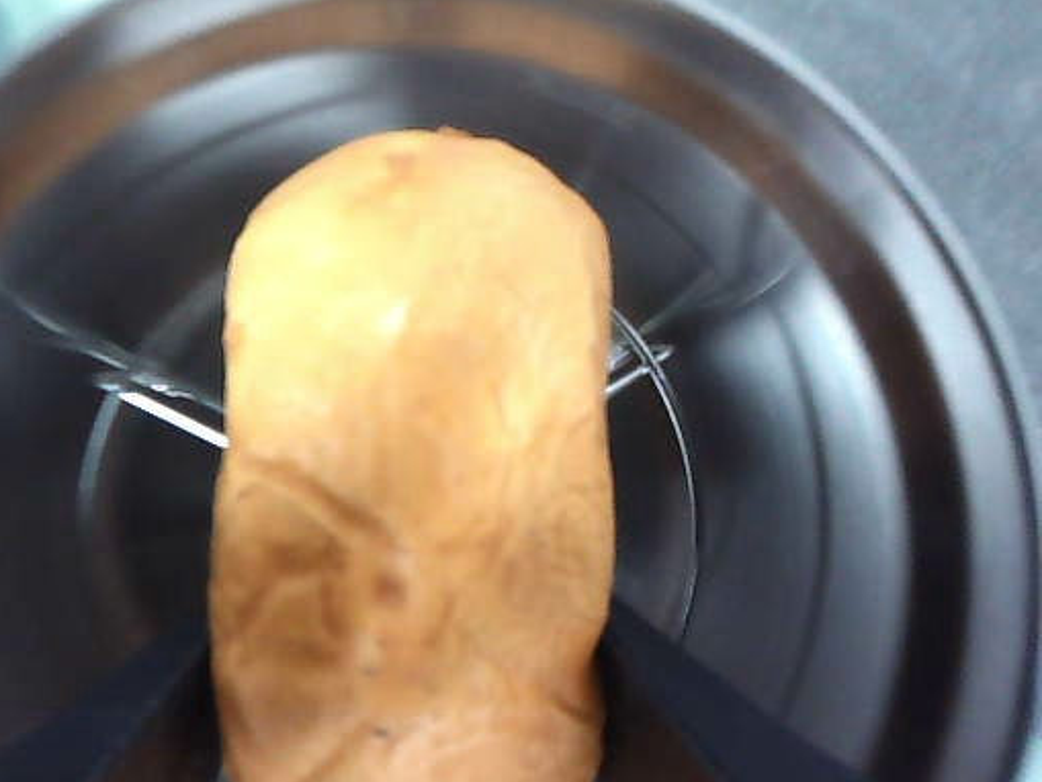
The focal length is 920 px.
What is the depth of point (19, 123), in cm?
11.2
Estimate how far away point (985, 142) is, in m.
0.254
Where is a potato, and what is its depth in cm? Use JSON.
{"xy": [412, 506], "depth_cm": 9.4}
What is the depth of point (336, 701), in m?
0.094
